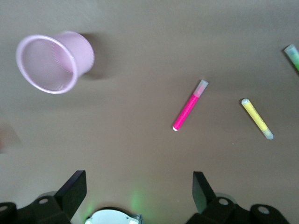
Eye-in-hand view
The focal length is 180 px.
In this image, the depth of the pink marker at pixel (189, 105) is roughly 0.40 m.
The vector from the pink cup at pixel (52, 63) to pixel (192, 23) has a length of 0.27 m.
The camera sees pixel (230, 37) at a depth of 0.33 m.
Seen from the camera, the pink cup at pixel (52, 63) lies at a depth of 0.35 m.
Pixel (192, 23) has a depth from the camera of 0.32 m.
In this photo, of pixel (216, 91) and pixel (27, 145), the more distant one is pixel (27, 145).
